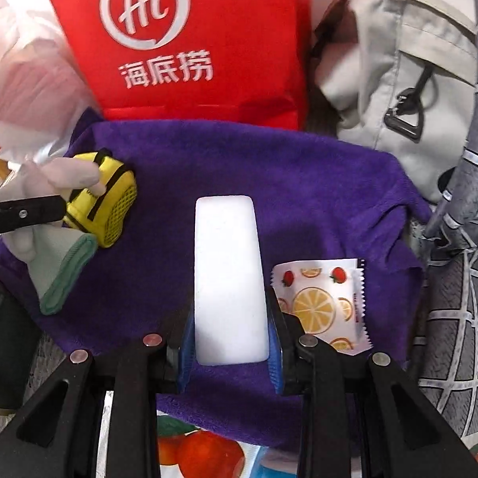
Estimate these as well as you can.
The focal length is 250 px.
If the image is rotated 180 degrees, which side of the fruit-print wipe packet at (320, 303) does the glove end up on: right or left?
right
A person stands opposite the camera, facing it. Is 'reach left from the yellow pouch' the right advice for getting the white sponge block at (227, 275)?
yes
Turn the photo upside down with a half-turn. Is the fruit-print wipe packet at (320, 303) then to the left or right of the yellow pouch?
left
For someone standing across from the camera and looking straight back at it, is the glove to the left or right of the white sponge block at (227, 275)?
right
